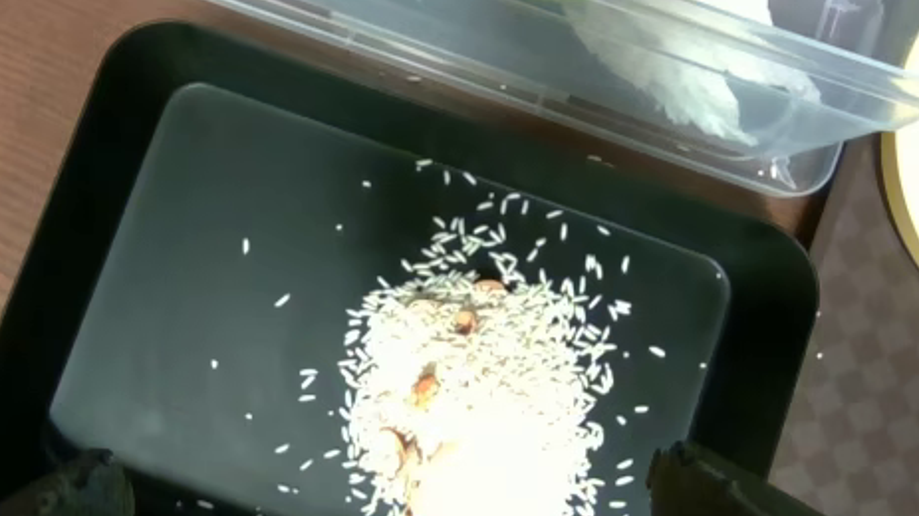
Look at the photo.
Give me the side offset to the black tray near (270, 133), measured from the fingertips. Estimate: 4.7 centimeters left.
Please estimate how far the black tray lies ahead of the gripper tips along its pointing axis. 19.1 centimeters or so.
